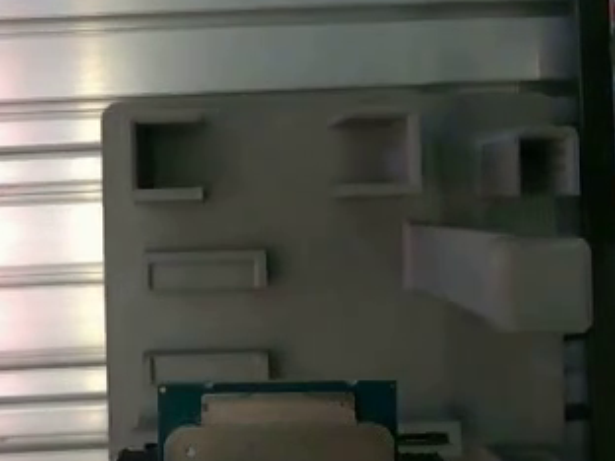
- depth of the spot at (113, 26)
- about 36.2 cm
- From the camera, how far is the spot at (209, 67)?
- about 36.7 cm
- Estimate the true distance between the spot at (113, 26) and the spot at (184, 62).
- about 3.8 cm
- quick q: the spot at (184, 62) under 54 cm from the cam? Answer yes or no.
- yes
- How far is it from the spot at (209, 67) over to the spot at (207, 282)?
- about 10.2 cm
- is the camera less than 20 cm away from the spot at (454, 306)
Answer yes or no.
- no
